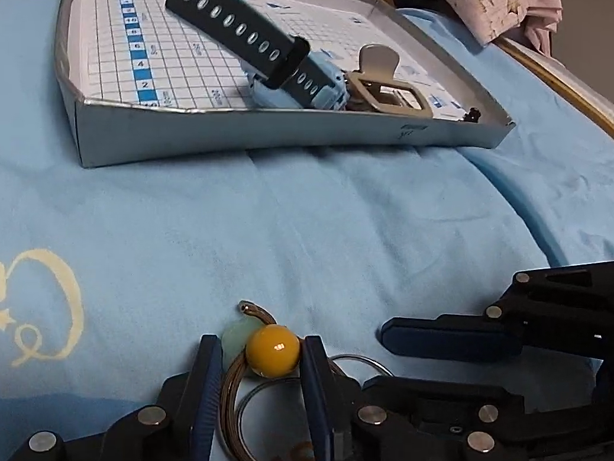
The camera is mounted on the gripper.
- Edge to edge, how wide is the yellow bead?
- The breadth of the yellow bead is about 0.016 m.
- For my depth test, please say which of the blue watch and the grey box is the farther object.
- Between the grey box and the blue watch, the one that lies farther from the camera is the grey box.
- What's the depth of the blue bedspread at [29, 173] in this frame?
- Looking through the camera, the blue bedspread is about 0.121 m away.
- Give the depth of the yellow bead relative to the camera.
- The image puts the yellow bead at a depth of 0.104 m.
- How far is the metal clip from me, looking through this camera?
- The camera is separated from the metal clip by 0.201 m.
